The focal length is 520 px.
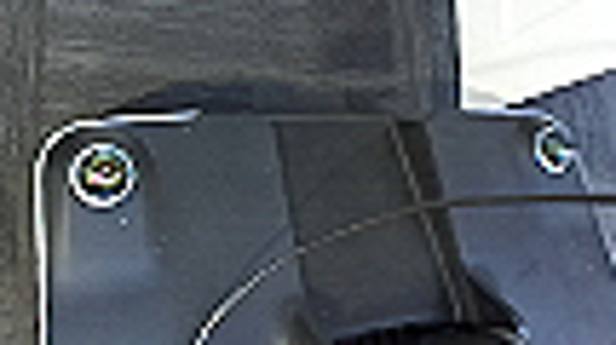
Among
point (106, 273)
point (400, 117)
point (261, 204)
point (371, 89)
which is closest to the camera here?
point (106, 273)

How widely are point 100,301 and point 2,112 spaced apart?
39.1 centimetres

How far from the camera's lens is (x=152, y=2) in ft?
2.51

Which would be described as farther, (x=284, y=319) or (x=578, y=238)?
(x=578, y=238)

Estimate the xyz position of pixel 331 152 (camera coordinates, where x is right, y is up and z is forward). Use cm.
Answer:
(2.4, 2.2, 57.7)

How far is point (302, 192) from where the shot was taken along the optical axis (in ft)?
1.77

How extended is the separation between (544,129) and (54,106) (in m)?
0.63

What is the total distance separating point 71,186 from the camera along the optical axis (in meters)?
0.41

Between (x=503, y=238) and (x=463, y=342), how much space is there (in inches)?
6.18

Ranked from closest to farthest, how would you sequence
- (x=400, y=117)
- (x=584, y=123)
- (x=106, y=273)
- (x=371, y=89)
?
(x=106, y=273), (x=400, y=117), (x=371, y=89), (x=584, y=123)

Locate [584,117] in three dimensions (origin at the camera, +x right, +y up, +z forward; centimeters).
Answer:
(58.0, 11.6, 115.6)

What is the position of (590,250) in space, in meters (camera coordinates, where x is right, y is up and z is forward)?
(0.323, -0.089, 0.633)

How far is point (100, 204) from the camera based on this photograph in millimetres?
417

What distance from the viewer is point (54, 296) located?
0.39 meters

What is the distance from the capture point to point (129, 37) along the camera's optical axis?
740 millimetres

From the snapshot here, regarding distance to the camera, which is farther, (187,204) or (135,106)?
(135,106)

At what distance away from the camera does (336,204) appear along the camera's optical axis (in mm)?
551

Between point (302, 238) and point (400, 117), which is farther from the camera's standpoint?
point (400, 117)

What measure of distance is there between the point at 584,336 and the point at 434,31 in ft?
2.03

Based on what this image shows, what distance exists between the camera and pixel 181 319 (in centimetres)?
41.8

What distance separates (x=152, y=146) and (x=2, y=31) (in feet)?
1.26

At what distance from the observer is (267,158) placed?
0.50 metres

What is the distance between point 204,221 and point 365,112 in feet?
1.67
